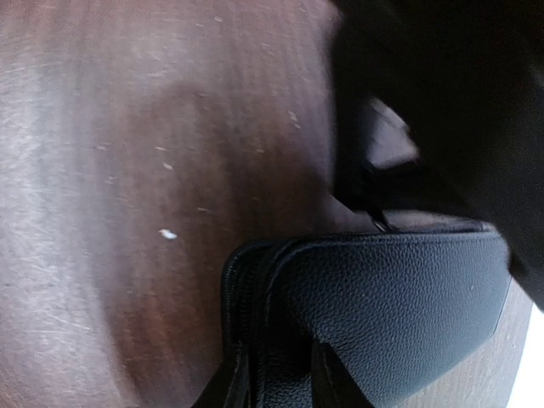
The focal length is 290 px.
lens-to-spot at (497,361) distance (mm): 286
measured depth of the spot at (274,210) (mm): 116
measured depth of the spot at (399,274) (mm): 117
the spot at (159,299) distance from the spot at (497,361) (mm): 455
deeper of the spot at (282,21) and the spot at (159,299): spot at (282,21)
